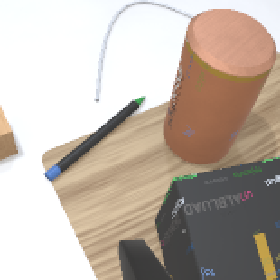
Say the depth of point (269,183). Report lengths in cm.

24.9 centimeters

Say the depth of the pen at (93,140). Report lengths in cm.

33.2 centimeters

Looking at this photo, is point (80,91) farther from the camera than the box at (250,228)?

yep

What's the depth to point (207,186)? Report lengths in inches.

9.6 inches

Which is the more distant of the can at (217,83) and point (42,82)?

point (42,82)

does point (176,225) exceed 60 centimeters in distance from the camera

nope

